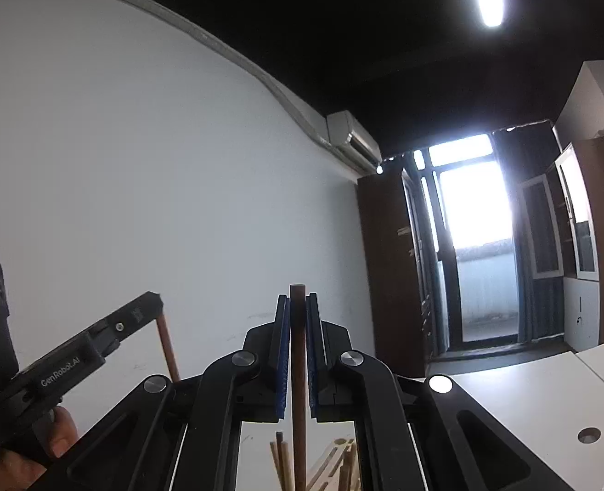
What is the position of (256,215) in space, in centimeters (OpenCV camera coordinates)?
(-20.6, -13.5, 126.5)

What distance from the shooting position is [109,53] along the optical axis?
2.132 ft

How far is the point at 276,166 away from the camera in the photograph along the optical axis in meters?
1.471

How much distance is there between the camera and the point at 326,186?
196.0 cm

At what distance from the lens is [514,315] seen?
244.9 centimetres

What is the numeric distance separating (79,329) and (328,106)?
230.8 cm

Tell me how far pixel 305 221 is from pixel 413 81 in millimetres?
1709

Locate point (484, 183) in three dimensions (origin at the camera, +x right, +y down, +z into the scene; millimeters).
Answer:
(2073, -693, 2664)

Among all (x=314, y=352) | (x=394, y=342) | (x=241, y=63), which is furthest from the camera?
(x=394, y=342)

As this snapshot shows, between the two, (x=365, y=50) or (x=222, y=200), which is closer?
(x=222, y=200)

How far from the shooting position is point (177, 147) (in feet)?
3.042

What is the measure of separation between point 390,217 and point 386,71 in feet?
4.222

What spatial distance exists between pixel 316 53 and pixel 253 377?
228.7 cm

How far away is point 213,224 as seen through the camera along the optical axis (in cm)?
103.8

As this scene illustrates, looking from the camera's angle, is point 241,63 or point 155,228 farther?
point 241,63

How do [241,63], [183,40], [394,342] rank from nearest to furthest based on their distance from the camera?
[183,40] < [241,63] < [394,342]

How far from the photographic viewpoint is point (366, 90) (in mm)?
2248

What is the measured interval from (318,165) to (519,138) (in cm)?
239.2

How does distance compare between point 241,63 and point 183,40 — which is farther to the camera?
point 241,63

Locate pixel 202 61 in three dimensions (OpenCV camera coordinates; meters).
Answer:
(-0.473, -0.863, 1.063)

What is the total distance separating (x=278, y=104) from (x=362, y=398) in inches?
69.94

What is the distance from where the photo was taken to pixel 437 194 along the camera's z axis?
9.784 ft

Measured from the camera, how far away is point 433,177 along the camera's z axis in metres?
3.026
